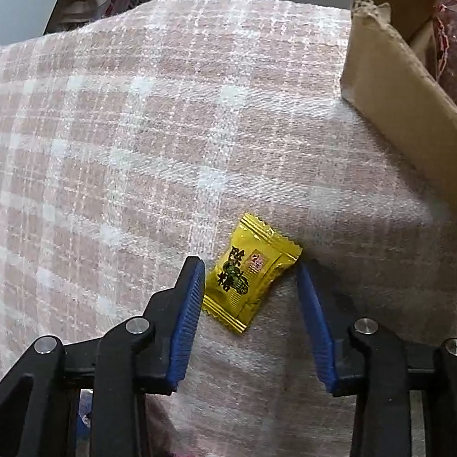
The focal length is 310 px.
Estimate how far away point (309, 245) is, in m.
0.112
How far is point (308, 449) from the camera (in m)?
0.104
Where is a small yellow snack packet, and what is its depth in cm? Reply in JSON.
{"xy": [256, 257], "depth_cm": 11.7}
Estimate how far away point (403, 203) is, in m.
0.105
